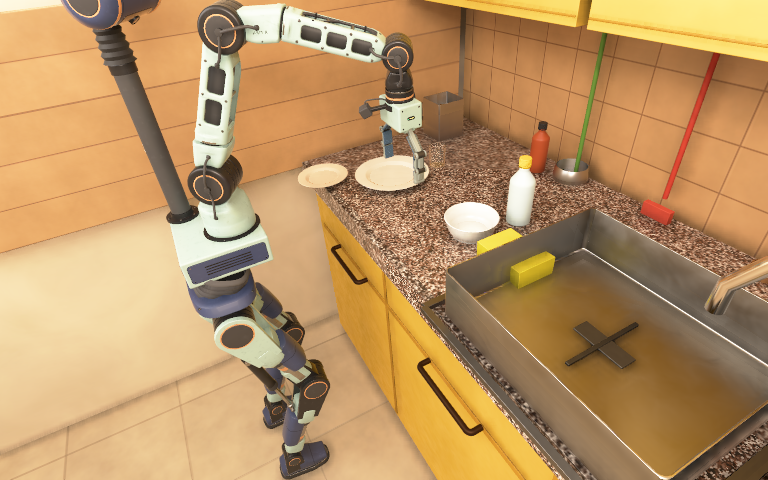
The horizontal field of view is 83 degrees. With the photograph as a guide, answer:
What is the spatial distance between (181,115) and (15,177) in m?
0.496

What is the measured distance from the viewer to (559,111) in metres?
1.484

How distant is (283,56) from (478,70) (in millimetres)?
794

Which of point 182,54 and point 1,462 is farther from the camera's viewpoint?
point 1,462

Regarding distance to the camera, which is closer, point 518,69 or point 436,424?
point 436,424

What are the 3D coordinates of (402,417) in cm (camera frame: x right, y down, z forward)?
(7.3, 70.3, 173.1)

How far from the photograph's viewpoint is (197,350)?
2.019 m

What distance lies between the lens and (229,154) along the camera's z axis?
1059 mm

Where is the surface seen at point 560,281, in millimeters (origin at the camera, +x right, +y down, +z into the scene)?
(423, 99, 1046)

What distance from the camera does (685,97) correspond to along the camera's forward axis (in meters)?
1.111

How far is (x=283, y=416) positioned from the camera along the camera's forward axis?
5.952 feet

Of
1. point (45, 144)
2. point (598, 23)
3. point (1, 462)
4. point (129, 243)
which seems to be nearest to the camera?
point (598, 23)

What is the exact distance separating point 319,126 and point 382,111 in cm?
69.0

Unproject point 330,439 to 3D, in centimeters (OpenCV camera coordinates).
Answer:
(-21.6, 80.5, 176.2)

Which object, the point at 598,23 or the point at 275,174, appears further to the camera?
the point at 275,174

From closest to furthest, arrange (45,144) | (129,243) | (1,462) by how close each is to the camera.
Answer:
(45,144) < (129,243) < (1,462)

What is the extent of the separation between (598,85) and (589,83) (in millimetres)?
33

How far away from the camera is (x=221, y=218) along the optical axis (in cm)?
109.2

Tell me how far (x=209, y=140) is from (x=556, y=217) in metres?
0.953

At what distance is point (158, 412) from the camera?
1919 millimetres

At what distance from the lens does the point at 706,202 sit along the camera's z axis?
1151 millimetres

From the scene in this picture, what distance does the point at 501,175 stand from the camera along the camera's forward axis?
1.491m

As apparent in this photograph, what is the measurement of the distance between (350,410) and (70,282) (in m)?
1.184
